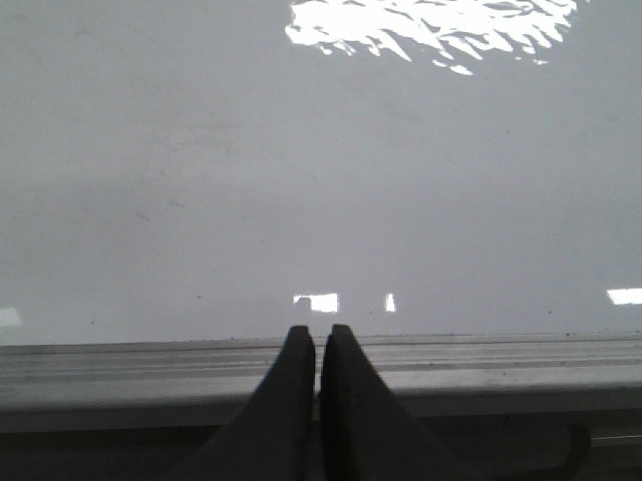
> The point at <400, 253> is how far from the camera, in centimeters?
Around 20.6 centimeters.
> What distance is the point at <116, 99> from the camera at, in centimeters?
Around 20.8 centimeters.
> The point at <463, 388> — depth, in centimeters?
Around 17.4 centimeters.
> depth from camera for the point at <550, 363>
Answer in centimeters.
Around 18.4 centimeters.
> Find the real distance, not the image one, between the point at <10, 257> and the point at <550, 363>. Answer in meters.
Around 0.202 meters.
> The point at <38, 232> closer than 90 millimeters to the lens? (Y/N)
N.
